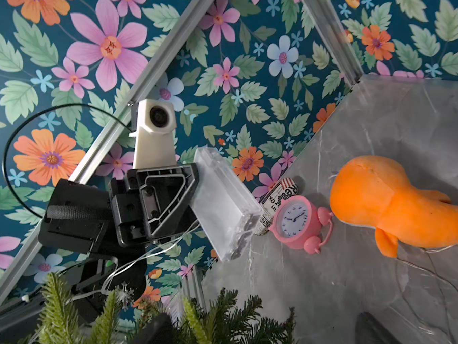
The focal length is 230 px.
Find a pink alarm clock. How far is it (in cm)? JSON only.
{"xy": [299, 221], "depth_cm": 48.7}
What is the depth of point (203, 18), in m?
0.479
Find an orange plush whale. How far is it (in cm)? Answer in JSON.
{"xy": [376, 200], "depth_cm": 33.1}
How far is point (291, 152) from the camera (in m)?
0.695
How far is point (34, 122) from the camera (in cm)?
44.4
